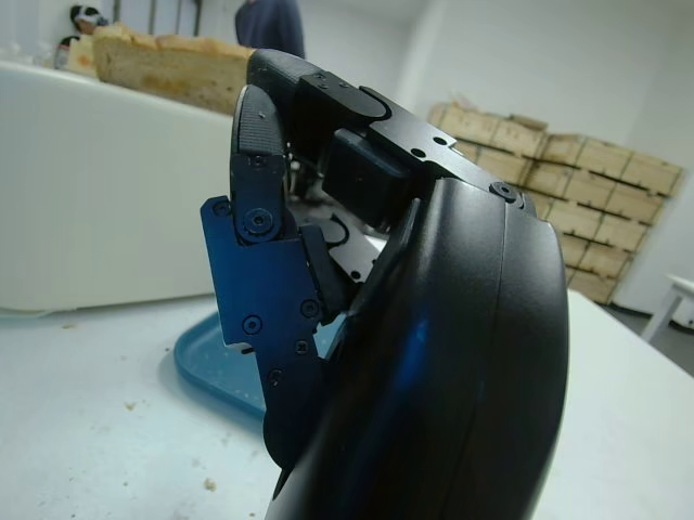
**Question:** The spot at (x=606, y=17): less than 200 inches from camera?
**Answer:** Yes.

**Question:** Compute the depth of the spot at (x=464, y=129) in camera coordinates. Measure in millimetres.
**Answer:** It's about 3328 millimetres away.

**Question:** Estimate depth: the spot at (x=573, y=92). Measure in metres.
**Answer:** 3.470 metres.

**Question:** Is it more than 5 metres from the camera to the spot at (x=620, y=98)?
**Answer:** No.

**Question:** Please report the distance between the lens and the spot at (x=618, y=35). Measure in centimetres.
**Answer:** It's 325.5 centimetres away.

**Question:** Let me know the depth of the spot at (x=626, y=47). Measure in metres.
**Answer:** 3.290 metres.

